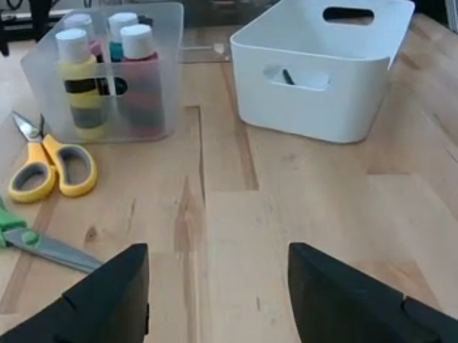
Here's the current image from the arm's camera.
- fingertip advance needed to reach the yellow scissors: 26.4 cm
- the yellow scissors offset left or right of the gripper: left: 12.2 cm
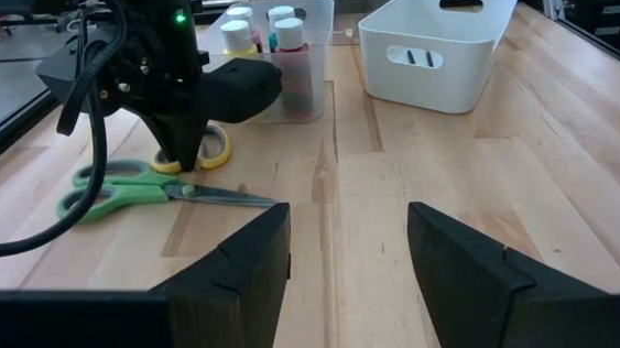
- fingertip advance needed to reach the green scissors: 18.1 cm
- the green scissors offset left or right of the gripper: left: 16.9 cm
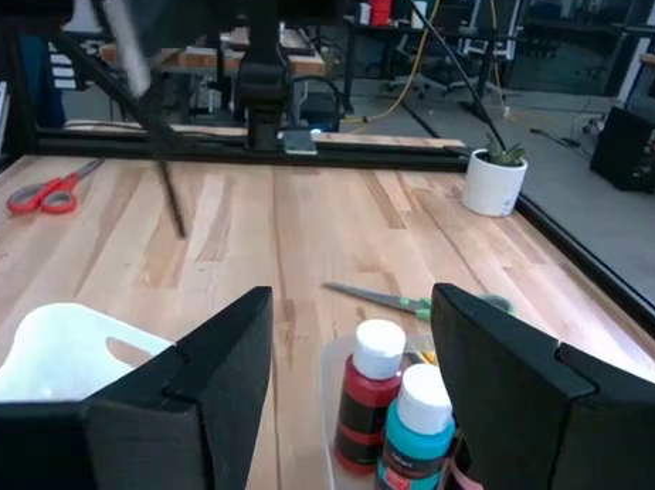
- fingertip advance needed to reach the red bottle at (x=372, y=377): 10.7 cm
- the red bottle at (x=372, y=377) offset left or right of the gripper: right: 1.7 cm
